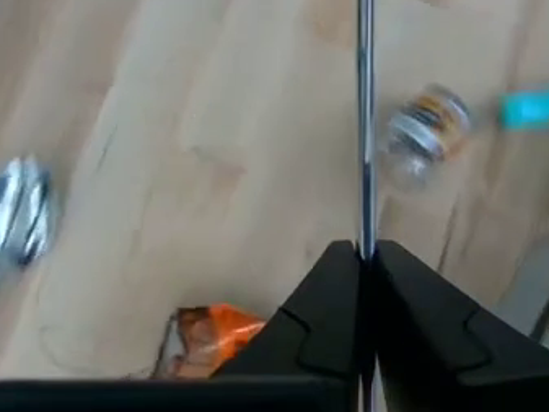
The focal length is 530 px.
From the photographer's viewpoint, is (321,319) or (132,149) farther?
(132,149)

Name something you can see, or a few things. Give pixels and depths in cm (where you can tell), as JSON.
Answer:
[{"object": "orange wrapper", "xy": [212, 334], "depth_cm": 27.8}, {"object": "thin metal shaft", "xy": [365, 70]}]

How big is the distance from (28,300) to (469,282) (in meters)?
0.256

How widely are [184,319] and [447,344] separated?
23.1 centimetres

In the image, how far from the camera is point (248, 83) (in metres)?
0.316

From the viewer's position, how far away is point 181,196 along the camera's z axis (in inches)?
12.26

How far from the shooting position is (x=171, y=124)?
312 millimetres

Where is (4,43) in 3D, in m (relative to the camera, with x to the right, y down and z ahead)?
(-0.152, -0.092, 0.307)

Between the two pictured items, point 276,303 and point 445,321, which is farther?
point 276,303

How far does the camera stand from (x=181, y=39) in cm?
31.4

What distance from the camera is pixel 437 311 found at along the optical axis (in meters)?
0.072

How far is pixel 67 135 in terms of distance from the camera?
1.010 feet

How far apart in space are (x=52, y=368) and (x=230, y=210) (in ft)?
0.422

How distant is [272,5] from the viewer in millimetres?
319

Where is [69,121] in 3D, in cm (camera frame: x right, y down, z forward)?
(-11.6, -4.8, 30.8)

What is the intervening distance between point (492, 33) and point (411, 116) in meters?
0.099

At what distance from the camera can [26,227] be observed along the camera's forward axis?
29.0 cm
